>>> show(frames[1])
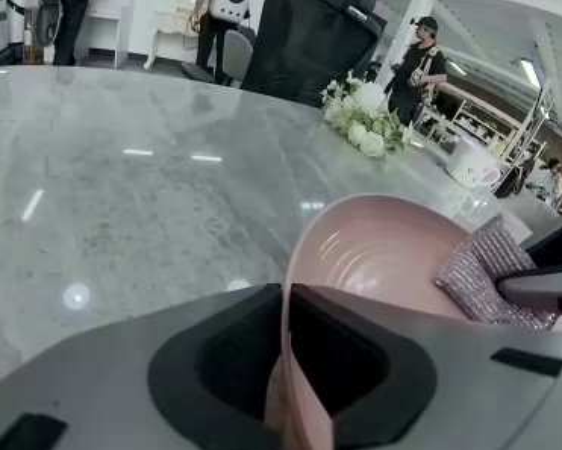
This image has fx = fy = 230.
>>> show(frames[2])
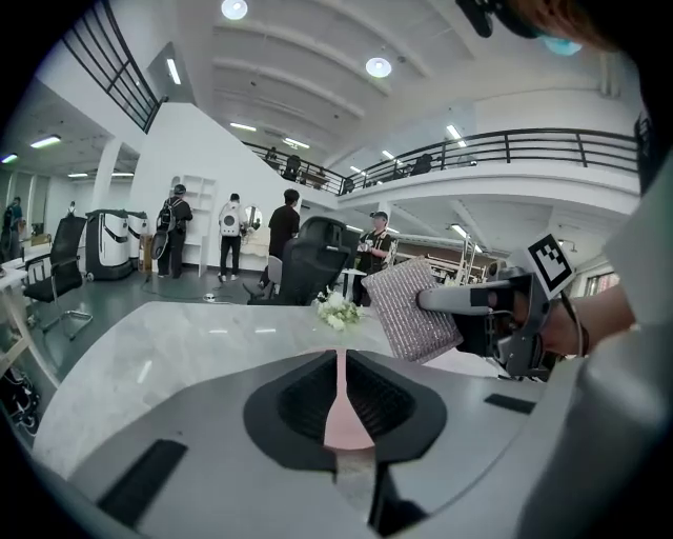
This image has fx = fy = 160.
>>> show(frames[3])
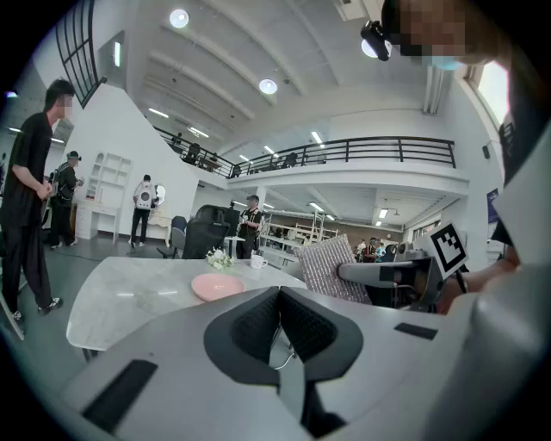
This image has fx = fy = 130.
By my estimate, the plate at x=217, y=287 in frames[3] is 59.3 cm from the camera.
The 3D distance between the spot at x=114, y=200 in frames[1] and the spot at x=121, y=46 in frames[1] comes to 332.2 cm.
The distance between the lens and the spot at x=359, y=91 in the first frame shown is 36.2 cm.
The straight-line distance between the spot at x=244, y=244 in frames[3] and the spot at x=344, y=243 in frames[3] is 256.1 cm.
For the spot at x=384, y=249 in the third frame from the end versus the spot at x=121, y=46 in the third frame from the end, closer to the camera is the spot at x=384, y=249 in the third frame from the end.
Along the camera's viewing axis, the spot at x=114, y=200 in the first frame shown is 14.5 cm out.
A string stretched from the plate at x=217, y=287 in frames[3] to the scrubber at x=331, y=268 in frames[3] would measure 62.7 cm.
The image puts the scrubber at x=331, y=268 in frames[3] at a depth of 18.2 cm.
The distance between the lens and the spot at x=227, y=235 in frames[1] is 16.2 cm.
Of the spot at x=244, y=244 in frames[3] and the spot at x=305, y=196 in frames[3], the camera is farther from the spot at x=305, y=196 in frames[3].
